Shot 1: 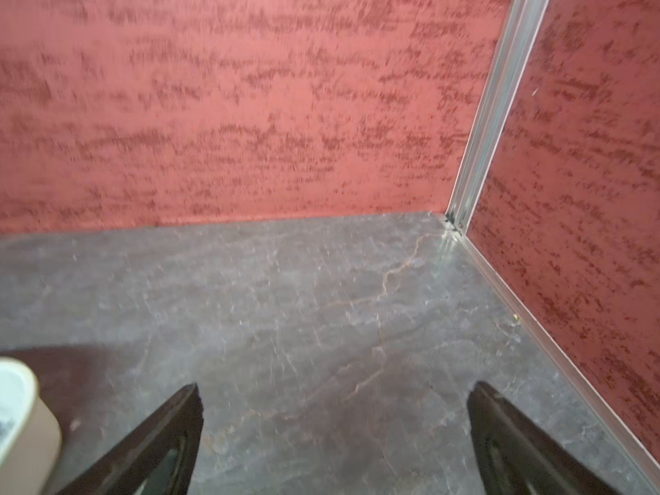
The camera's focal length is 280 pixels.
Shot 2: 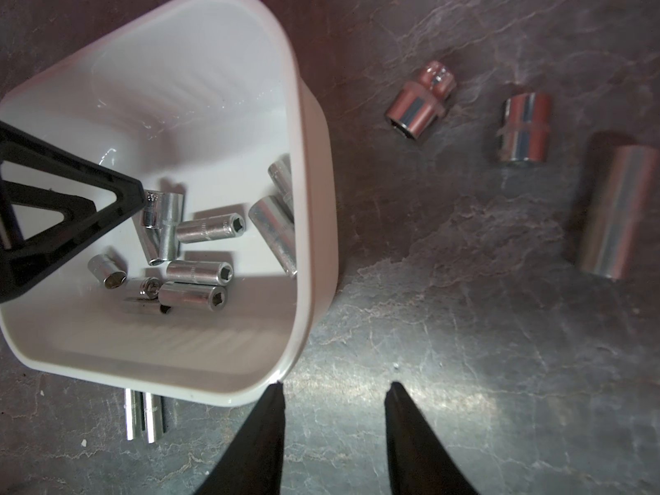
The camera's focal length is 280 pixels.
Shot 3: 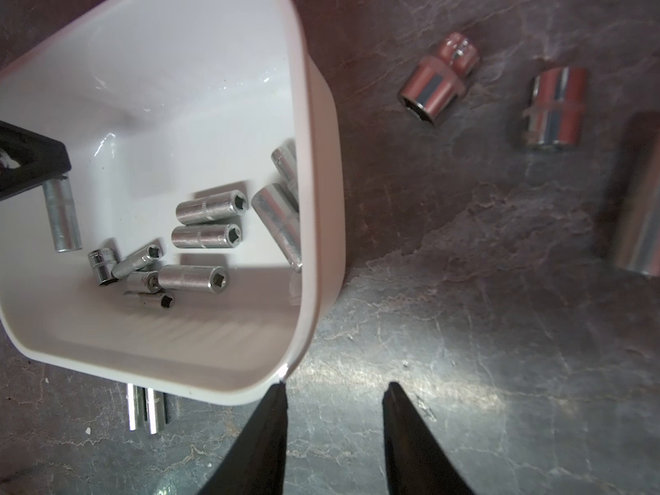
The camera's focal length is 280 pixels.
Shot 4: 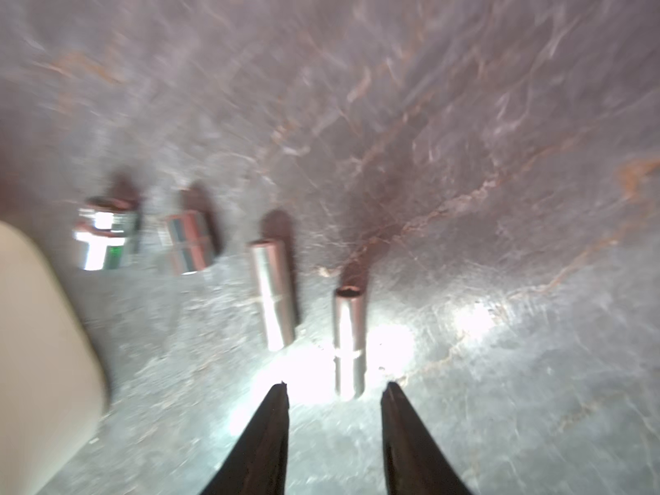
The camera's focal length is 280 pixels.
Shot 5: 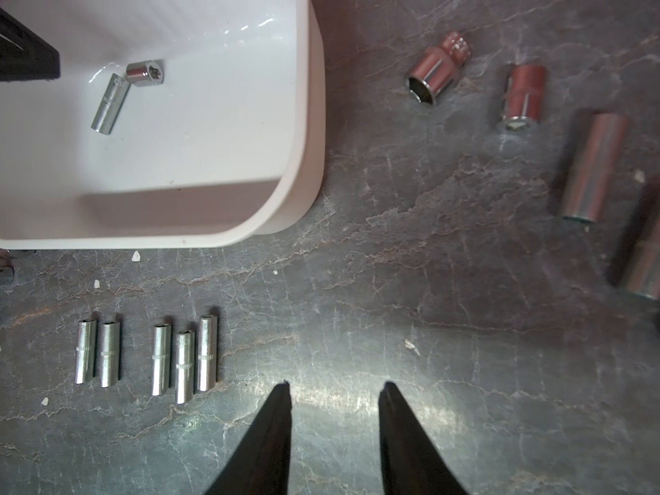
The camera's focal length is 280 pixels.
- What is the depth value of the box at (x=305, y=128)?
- about 4.7 inches
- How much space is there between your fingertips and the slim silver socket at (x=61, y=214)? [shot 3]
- about 7.2 inches
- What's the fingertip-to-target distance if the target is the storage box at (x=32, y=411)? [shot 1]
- about 9.2 inches
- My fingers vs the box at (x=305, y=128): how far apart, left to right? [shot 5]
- left by 0.5 inches
